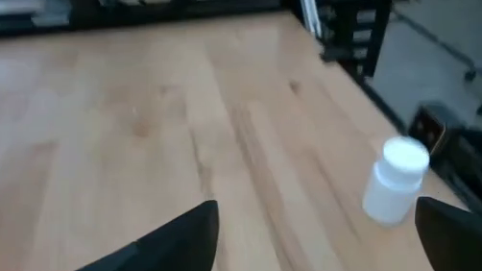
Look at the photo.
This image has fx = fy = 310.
The bottle @ column 400, row 166 sideways from the fingers: how far? (in meters) Leave out the unit. Use signs: + is right. +0.075
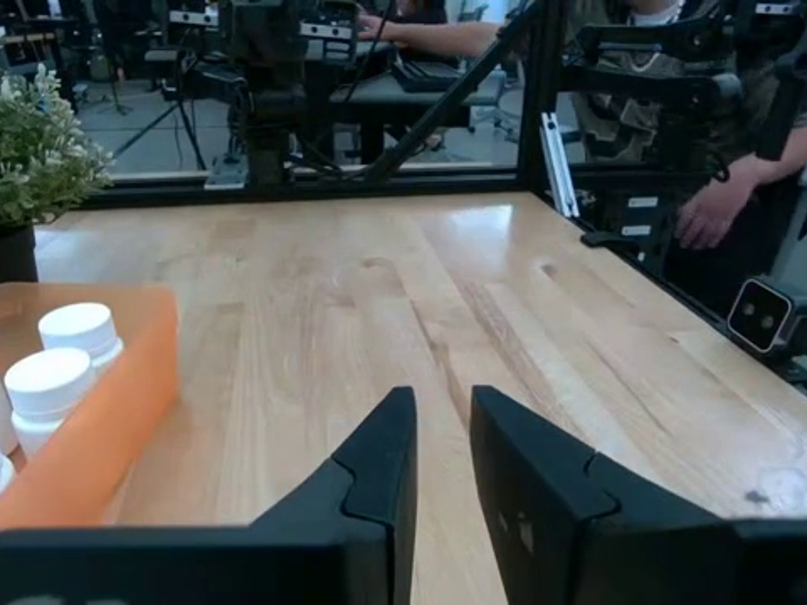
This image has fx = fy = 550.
The pill bottle @ column 52, row 377 sideways from the fingers: how far? (in meters) Leave out the unit. Use signs: + is right. -0.166
